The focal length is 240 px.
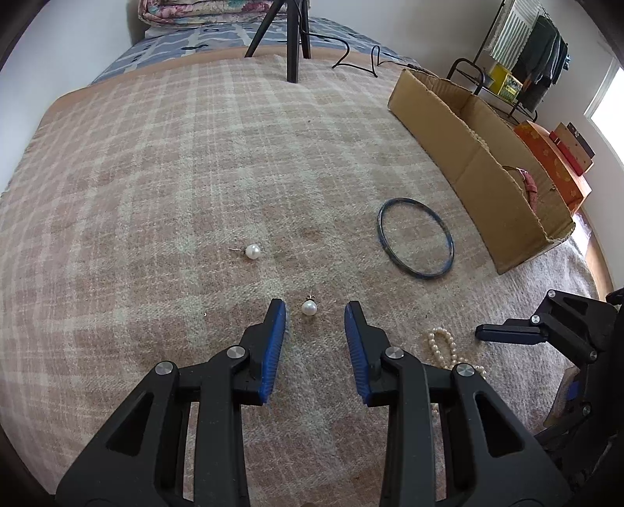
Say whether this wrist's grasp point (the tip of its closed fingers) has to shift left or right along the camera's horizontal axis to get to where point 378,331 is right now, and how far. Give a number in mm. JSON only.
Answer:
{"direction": "right", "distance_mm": 27}

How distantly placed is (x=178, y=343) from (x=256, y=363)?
0.062 m

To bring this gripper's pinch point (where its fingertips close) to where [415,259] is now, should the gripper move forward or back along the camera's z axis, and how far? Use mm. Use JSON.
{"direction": "forward", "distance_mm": 30}

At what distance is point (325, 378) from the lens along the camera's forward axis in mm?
115

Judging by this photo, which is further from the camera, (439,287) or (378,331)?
(439,287)

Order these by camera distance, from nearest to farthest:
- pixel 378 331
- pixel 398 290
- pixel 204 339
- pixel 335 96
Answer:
pixel 378 331 < pixel 204 339 < pixel 398 290 < pixel 335 96

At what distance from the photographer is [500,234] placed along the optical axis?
16.4 centimetres

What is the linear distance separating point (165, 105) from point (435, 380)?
0.334 meters

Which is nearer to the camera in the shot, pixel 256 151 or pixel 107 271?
pixel 107 271

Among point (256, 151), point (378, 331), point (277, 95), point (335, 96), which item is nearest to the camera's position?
point (378, 331)

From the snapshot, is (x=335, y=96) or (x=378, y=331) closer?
(x=378, y=331)

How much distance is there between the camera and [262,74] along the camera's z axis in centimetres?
27.6

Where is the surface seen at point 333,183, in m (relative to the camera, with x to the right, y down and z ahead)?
(0.016, -0.048, 0.181)

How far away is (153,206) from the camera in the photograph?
0.468ft

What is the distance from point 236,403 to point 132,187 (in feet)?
0.574

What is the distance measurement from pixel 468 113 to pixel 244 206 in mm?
379

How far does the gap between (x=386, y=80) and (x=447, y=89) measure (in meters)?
0.134

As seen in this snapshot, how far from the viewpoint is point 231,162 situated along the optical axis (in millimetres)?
176

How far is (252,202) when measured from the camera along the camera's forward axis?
16.0cm

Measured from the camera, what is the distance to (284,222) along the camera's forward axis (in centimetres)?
15.6

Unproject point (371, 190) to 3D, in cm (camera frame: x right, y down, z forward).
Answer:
(4.6, -4.4, 18.5)

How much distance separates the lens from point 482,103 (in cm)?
25.9

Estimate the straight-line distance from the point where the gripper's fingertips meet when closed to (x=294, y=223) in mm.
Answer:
58

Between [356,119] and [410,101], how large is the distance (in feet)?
0.230

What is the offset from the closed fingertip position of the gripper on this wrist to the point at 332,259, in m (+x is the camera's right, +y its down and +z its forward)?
(0.013, -0.026, 0.019)

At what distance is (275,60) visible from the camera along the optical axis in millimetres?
316

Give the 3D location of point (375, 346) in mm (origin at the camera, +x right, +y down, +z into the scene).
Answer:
(23, 37, 80)
